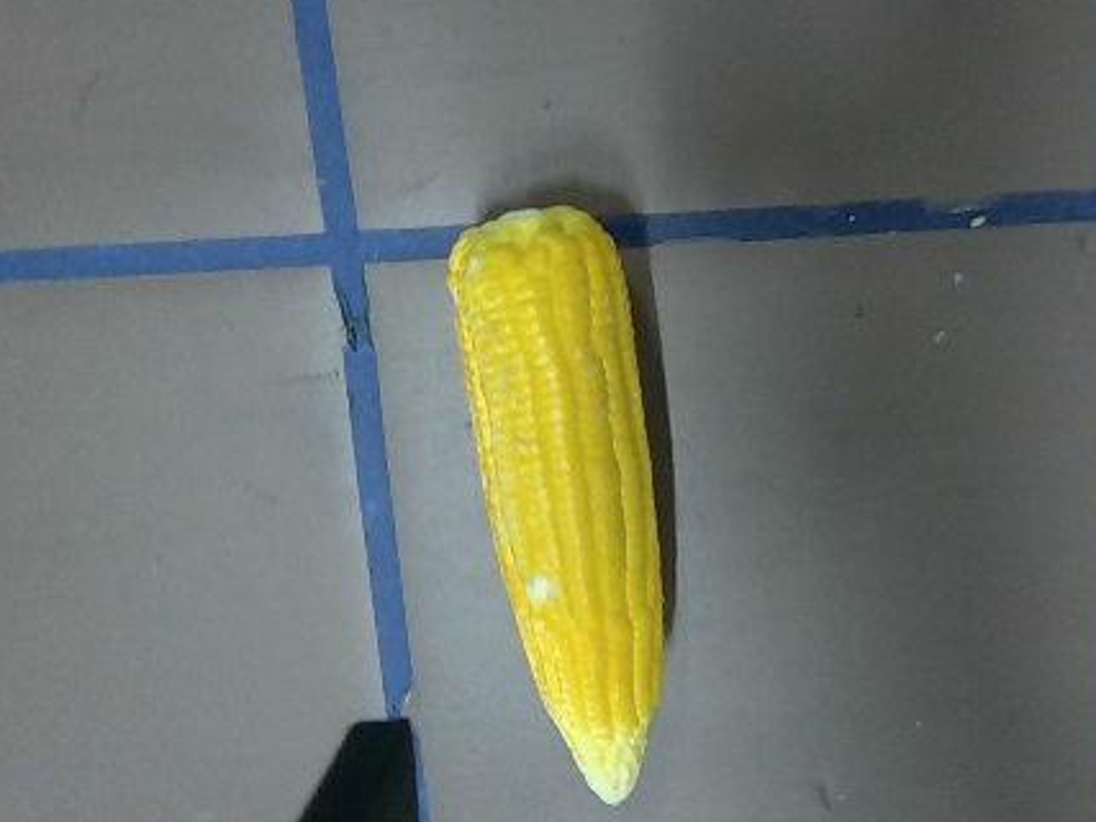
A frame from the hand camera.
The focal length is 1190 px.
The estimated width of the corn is 4.9 cm.
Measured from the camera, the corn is 33.5 cm away.
